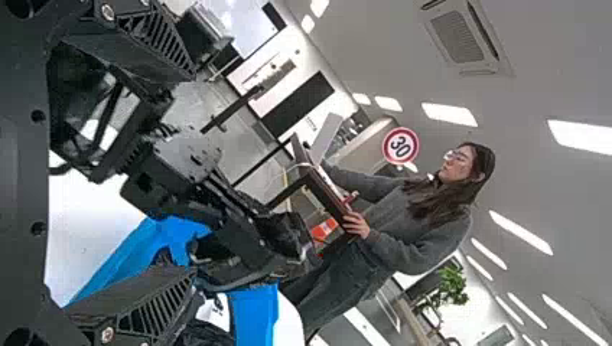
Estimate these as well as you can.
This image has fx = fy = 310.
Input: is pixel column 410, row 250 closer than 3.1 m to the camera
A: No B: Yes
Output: B
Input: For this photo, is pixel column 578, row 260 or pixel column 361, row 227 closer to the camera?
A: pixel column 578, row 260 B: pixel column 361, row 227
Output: B
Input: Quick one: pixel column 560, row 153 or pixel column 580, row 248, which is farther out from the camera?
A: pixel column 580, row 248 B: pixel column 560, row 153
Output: A
